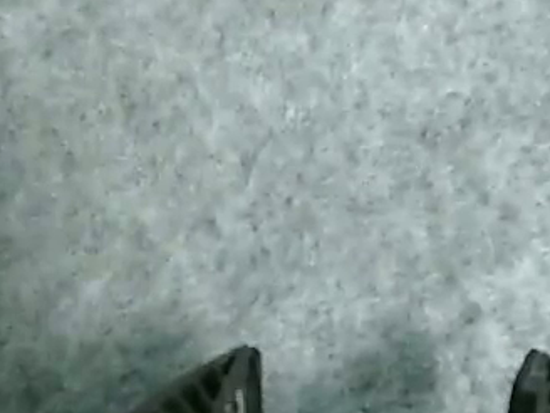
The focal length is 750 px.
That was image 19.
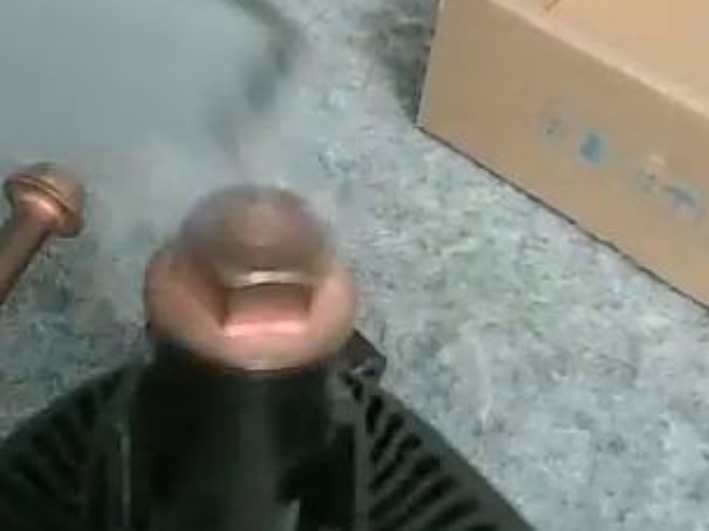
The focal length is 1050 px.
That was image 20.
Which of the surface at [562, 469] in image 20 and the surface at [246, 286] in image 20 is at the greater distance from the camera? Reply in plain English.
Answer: The surface at [562, 469] in image 20 is the farther one.
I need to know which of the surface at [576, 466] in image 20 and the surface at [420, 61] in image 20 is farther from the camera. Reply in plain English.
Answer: Farther: the surface at [420, 61] in image 20
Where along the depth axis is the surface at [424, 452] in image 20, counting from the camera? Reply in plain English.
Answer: Its depth is about 10.9cm.
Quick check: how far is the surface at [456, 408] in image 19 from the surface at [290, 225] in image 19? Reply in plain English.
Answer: Roughly 5.0cm in a straight line.
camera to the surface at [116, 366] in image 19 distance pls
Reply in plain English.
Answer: About 15.6cm.
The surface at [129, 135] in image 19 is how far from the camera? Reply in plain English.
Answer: 17.1cm or so.
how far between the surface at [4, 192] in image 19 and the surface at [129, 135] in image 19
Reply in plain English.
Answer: roughly 3.0cm
